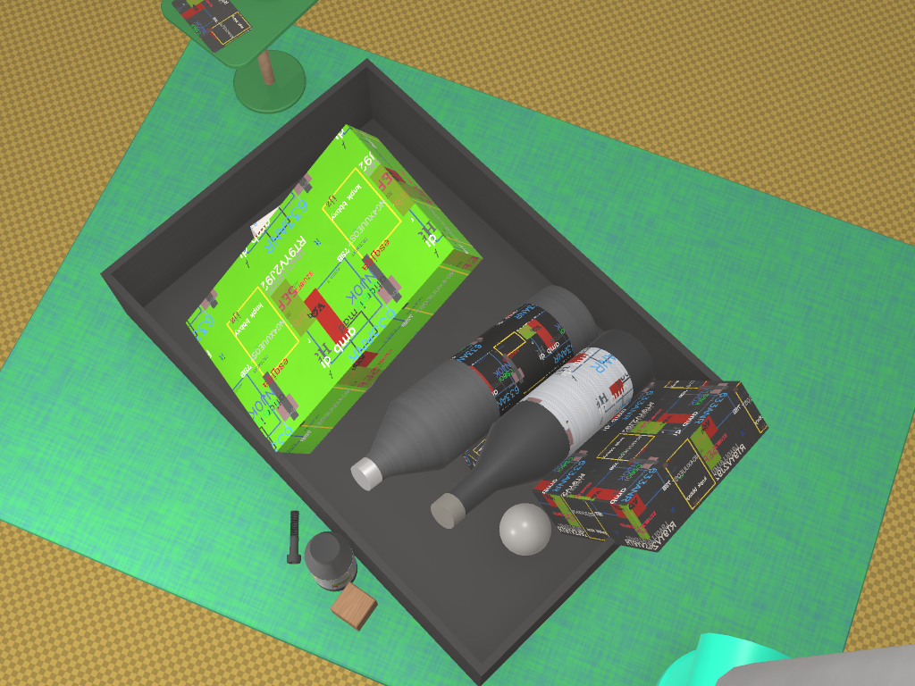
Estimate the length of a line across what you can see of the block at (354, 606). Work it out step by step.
Physical size ≈ 3.8 cm
Endpoints: (339, 596), (369, 616)
Size in pixels = √((369 - 339)² + (616 - 596)²) = 36 px
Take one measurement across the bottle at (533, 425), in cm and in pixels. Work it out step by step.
Physical size ≈ 7.4 cm
Endpoints: (516, 404), (563, 461)
Size in pixels = √((563 - 516)² + (461 - 404)²) = 74 px
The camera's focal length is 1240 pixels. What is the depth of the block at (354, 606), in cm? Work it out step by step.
Distance = focal length × physical size / size in pixels = 1240 × 3.8 / 36 = 130.9 cm
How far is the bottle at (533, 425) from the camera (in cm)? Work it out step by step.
Distance = focal length × physical size / size in pixels = 1240 × 7.4 / 74 = 124.0 cm
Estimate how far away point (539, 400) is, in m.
1.259
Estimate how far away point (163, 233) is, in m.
1.391
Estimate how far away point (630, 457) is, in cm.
126.8
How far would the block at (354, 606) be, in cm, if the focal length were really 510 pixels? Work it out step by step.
Distance = focal length × physical size / size in pixels = 510 × 3.8 / 36 = 53.8 cm
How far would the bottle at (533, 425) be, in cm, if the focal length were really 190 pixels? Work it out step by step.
Distance = focal length × physical size / size in pixels = 190 × 7.4 / 74 = 19.0 cm
